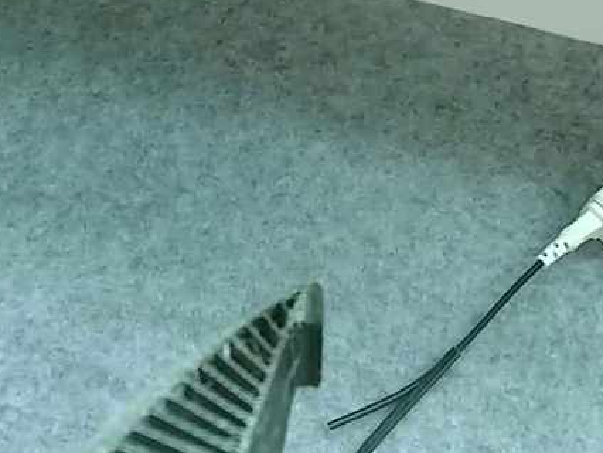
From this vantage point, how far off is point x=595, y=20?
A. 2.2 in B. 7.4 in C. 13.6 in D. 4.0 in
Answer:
C.
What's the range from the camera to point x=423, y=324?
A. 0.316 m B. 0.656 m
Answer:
A.
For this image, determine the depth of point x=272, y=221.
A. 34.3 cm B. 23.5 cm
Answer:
A.
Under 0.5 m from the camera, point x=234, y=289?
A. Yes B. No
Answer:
A.
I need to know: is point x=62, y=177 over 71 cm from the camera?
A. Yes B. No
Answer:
B.
